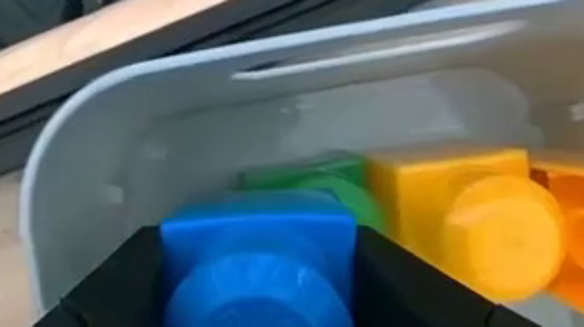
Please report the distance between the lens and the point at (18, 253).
From where the picture was taken, the point at (18, 253) is about 0.170 meters away.
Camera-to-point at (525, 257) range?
The point at (525, 257) sits 0.129 meters from the camera.
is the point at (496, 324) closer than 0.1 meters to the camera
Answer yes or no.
Yes.
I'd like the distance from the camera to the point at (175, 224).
The distance from the camera to the point at (175, 224) is 0.096 meters.
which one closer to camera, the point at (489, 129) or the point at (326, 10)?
Of the point at (489, 129) and the point at (326, 10), the shallower in depth is the point at (326, 10).
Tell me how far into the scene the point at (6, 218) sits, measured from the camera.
The range from the camera to the point at (6, 218) is 0.169 meters.
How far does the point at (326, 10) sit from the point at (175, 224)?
The distance of the point at (175, 224) from the point at (326, 10) is about 0.087 meters.
